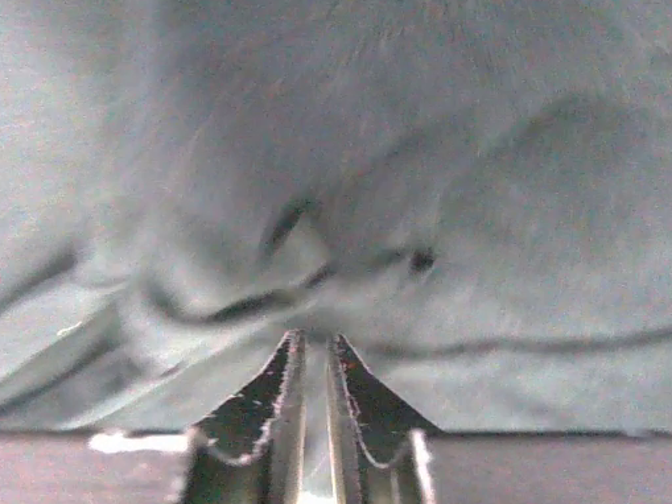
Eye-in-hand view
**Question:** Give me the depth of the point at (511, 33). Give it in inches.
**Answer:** 4.5 inches.

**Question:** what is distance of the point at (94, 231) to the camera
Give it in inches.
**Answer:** 6.6 inches.

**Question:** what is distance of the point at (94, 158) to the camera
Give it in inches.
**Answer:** 6.0 inches.

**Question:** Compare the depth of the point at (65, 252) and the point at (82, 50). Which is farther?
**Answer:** The point at (65, 252).

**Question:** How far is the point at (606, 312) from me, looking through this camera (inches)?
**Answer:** 5.4 inches.

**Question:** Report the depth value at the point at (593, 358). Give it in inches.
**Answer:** 5.8 inches.

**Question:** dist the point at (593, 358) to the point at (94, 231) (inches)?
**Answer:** 6.2 inches.

